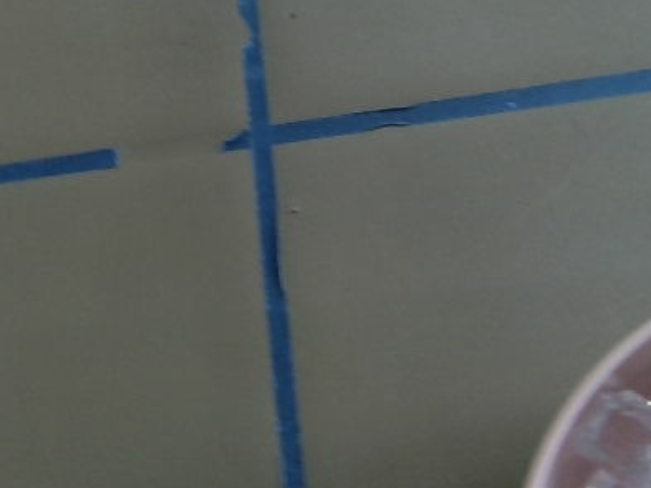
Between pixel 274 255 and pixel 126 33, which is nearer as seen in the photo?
pixel 274 255

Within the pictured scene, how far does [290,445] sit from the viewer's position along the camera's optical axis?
336 millimetres

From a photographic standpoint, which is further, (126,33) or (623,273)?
(126,33)

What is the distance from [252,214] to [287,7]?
103 mm

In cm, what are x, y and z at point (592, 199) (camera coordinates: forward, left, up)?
(33.9, -11.3, 1.9)

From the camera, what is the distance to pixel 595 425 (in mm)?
282

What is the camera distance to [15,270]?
36.4 centimetres

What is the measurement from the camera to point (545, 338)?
13.06 inches

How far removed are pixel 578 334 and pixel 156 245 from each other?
190 mm

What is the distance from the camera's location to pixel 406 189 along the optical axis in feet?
1.142

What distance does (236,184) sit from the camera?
0.357 m

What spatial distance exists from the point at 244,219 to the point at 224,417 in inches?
3.56

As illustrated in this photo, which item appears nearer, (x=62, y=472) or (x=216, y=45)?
(x=62, y=472)

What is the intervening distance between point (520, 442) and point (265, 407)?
4.22 inches

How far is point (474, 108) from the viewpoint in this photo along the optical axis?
1.150 ft

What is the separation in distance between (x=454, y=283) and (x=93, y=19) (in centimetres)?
22.2

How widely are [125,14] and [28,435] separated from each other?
212 mm

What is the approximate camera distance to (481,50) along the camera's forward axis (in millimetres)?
354

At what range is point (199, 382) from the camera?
0.345 metres

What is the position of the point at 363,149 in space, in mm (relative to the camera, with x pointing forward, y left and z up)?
(353, -17, 43)

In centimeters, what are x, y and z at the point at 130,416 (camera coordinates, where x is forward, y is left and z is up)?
(34.6, 8.9, -7.9)
